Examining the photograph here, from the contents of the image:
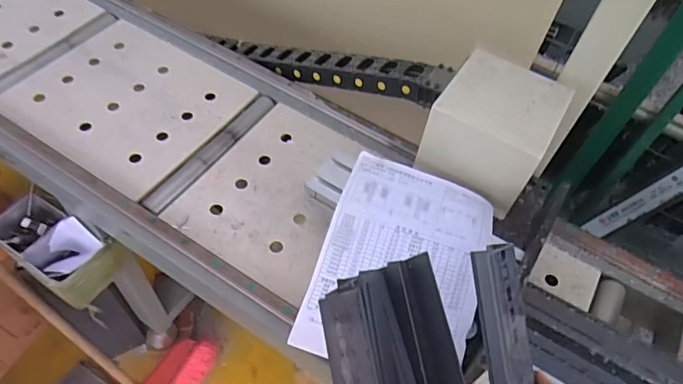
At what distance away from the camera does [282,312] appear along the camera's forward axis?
658 mm

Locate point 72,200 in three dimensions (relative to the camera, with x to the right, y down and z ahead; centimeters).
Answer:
(-45.7, 1.4, 84.2)

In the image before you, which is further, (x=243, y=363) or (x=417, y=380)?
(x=243, y=363)

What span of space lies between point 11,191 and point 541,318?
972 mm

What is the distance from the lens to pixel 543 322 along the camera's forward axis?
65.5cm

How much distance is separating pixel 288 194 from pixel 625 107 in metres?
0.81

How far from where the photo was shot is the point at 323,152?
83.7cm

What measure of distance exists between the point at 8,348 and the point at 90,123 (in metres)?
0.70

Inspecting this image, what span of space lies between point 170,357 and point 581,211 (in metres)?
1.16

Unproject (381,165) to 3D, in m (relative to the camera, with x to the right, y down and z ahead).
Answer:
(0.058, -0.039, 0.722)

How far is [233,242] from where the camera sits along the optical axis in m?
0.73

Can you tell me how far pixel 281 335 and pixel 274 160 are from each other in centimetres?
30.0

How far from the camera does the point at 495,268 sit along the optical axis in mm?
337

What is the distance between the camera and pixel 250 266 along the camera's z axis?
2.344 feet

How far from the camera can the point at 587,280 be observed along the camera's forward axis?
0.74 meters

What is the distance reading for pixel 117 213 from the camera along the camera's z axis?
75.3 centimetres

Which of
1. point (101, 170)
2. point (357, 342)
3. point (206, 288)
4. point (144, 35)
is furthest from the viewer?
point (144, 35)

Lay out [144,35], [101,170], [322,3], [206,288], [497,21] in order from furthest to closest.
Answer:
1. [322,3]
2. [497,21]
3. [144,35]
4. [101,170]
5. [206,288]

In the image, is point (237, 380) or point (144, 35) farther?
point (237, 380)

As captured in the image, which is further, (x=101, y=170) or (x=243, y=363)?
(x=243, y=363)

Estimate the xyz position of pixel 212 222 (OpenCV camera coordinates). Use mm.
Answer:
(-195, 46, 752)

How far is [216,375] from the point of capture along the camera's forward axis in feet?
4.53

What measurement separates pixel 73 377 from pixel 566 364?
1.24m
